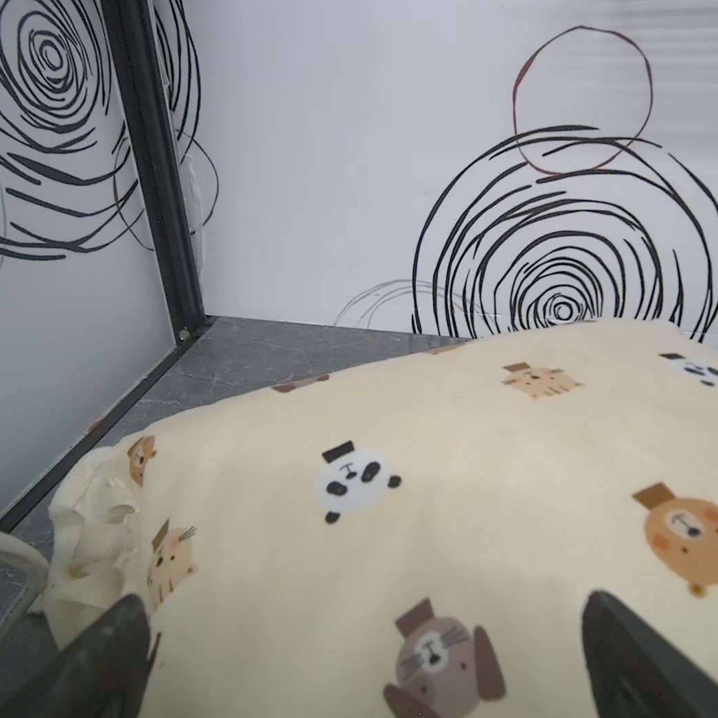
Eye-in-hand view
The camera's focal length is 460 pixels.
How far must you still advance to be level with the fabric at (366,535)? Estimated 38 mm.
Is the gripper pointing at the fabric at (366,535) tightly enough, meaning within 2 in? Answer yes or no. Yes
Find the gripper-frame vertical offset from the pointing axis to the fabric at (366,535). Move 23 mm down.
